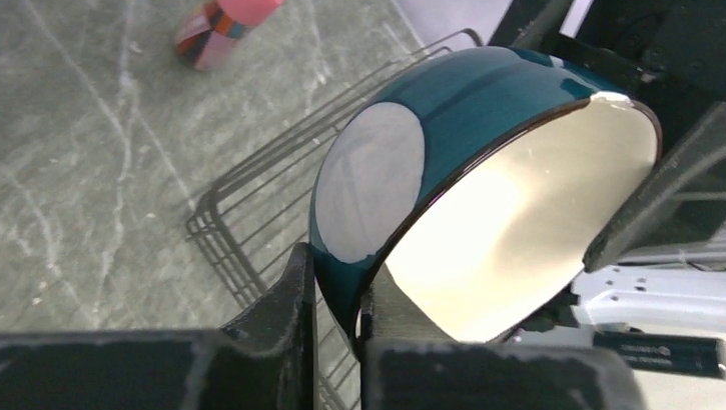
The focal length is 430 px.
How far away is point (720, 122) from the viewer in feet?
0.43

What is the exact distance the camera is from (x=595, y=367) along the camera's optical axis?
3.4cm

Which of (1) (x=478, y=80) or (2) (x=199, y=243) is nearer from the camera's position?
(1) (x=478, y=80)

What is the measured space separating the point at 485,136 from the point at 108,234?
12.56 inches

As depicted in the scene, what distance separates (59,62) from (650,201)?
1.247 ft

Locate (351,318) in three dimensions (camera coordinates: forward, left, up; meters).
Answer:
(0.085, 0.002, -0.022)

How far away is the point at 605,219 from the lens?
0.15 meters

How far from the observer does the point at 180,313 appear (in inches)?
13.71

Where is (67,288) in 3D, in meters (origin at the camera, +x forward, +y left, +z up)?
(0.301, 0.206, -0.058)

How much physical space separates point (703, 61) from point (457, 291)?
0.421 ft

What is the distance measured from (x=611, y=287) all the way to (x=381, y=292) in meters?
0.46

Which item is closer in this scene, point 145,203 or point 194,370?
point 194,370

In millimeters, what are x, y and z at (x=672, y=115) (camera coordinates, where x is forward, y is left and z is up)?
(174, -127, 37)

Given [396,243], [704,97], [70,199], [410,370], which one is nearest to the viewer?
[410,370]

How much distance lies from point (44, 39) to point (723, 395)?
4.827ft

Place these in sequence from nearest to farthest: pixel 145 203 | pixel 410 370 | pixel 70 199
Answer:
pixel 410 370
pixel 70 199
pixel 145 203

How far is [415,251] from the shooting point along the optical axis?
150 mm

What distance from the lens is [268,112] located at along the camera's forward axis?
17.13 inches

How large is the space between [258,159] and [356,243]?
0.34 m

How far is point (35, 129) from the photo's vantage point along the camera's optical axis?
0.30 meters

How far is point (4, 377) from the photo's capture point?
3.2 centimetres

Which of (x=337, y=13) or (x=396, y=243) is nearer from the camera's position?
(x=396, y=243)

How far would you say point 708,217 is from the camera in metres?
0.17
